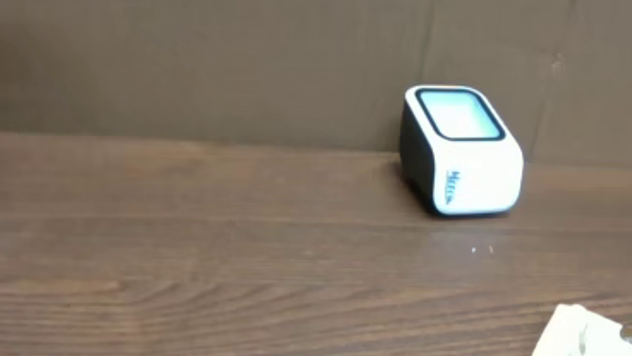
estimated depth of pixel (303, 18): 0.578 m
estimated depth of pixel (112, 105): 0.613 m
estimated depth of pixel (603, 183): 0.606 m
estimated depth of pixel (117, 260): 0.410 m
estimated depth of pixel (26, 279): 0.381 m
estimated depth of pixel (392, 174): 0.580 m
